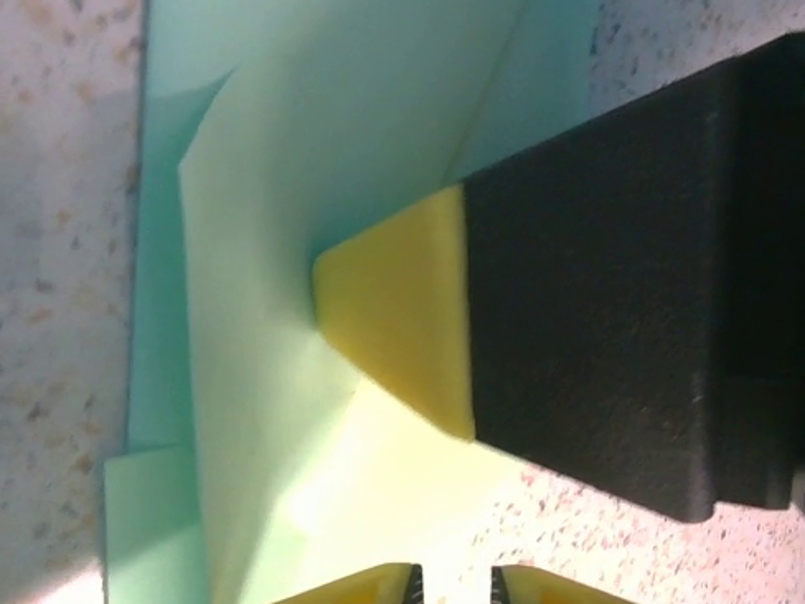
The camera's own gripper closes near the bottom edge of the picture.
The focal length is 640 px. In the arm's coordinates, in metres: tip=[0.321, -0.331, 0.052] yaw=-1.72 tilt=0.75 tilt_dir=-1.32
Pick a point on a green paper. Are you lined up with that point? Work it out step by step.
Green paper: at (157, 560)
Going straight down, the gripper lands at: (321, 503)
Error right in the image ≈ -0.030 m
Error up in the image ≈ -0.001 m
Image right, in the arm's axes = (cos(yaw), sin(yaw)) = (cos(-1.72), sin(-1.72)) = (-0.149, -0.989)
Image up, in the arm's axes = (-sin(yaw), cos(yaw)) = (0.989, -0.149)
Move = error right × image right + error up × image up = -0.030 × (-0.149, -0.989) + (-0.001) × (0.989, -0.149) = (0.003, 0.030) m
Goal = tip + move = (0.321, -0.331) + (0.003, 0.030) = (0.324, -0.301) m
Length of the move = √(0.003² + 0.030²) = 0.030 m
Lined up (within 0.02 m)? 0.030 ≥ 0.02, so no
